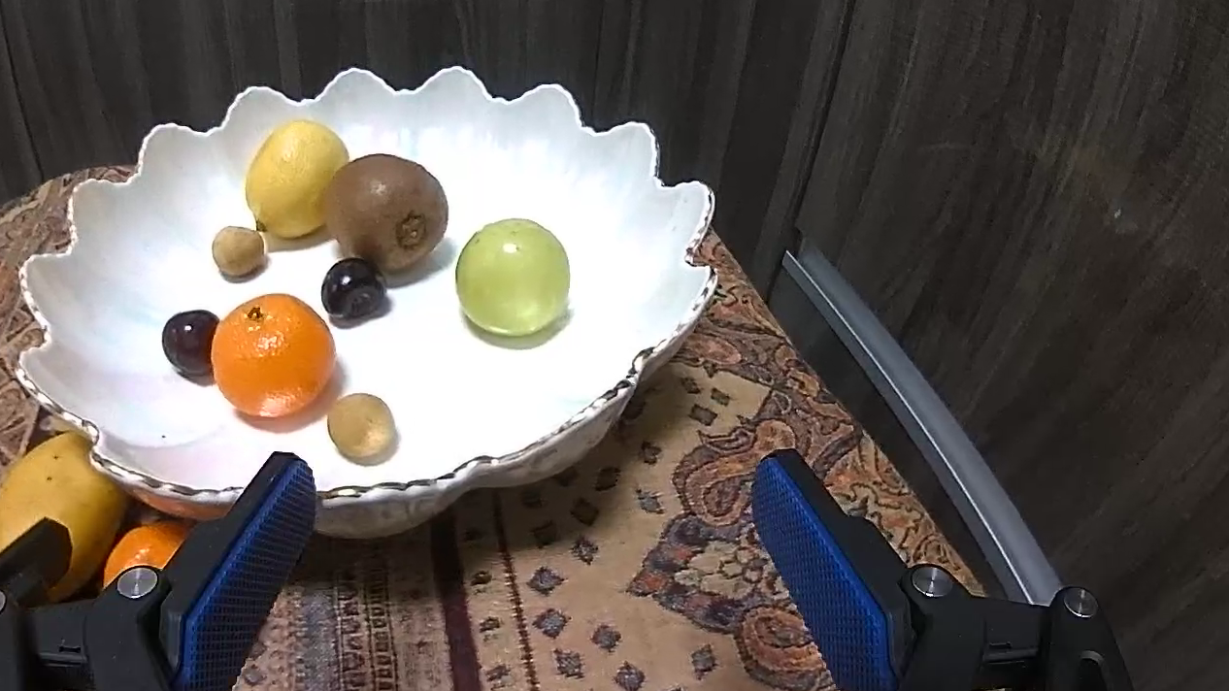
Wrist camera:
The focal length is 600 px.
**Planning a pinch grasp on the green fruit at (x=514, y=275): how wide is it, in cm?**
4.5 cm

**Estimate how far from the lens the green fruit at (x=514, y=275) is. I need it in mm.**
232 mm

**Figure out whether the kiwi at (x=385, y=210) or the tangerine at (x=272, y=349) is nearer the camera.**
The tangerine

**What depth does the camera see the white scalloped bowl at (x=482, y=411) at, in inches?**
8.7 in

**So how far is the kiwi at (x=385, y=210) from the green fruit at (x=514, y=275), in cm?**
6.7 cm

